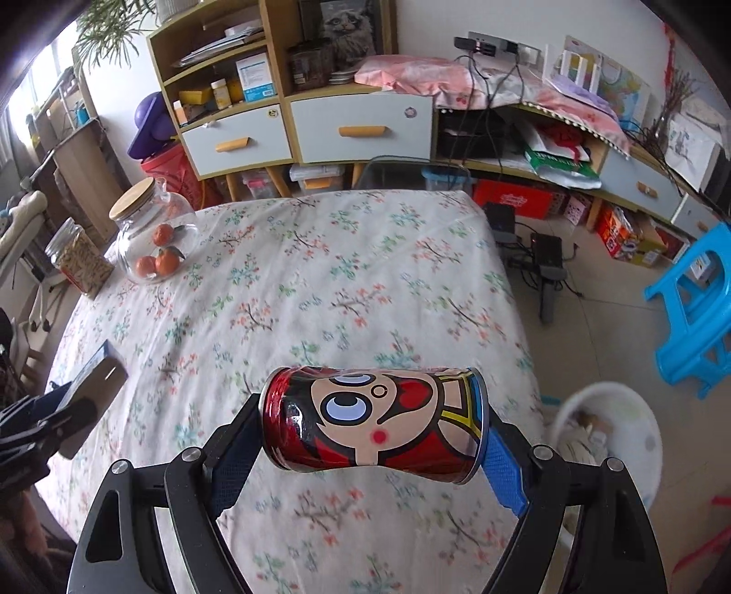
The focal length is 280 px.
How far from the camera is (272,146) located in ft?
2.206

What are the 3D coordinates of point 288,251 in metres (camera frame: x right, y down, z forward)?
(-0.097, -0.087, 0.332)

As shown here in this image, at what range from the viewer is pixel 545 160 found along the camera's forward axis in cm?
59.2

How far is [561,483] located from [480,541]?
0.164m

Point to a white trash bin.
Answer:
[612,441]

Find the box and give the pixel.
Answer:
(94, 382)

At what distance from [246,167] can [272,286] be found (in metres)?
0.681

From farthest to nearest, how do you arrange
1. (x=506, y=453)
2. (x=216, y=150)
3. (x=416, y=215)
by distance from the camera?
(x=216, y=150)
(x=416, y=215)
(x=506, y=453)

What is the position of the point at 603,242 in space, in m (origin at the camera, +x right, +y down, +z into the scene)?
(0.898, -0.299, 0.758)

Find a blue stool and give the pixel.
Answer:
(695,311)

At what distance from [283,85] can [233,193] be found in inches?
18.34

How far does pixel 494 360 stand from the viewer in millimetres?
239

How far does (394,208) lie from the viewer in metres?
0.361

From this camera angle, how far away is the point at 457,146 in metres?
0.621

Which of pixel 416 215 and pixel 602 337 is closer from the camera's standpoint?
pixel 416 215

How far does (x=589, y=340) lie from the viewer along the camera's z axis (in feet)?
1.872

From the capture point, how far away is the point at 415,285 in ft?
0.953

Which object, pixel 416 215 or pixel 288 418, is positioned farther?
pixel 416 215

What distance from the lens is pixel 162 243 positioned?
0.299m

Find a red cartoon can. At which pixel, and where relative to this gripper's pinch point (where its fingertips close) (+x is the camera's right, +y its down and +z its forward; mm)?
(373, 423), offset (1, -2, -39)

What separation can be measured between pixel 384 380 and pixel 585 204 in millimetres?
1096
